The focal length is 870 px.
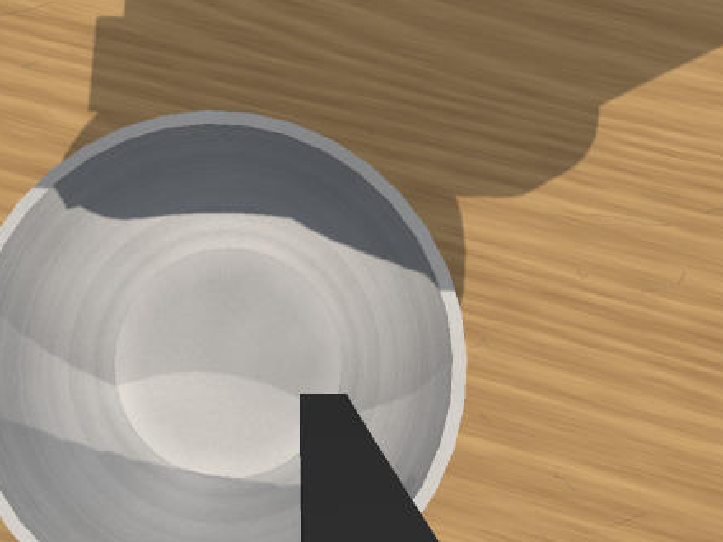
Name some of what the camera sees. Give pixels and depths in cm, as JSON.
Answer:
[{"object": "bowl", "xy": [201, 358], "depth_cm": 22.1}]

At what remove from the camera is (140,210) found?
212 mm

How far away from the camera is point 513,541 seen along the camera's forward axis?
0.222 meters

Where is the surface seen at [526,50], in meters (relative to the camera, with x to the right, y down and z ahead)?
(0.044, -0.059, 0.236)

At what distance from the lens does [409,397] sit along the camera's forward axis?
0.670 ft

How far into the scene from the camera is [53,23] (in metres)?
0.234

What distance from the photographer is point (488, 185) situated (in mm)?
232

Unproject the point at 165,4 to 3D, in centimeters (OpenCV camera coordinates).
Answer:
(-5.4, -7.4, 23.5)

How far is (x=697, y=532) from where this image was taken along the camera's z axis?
8.79 inches

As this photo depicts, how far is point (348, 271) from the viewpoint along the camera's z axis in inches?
8.52

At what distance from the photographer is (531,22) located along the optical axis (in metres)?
0.237
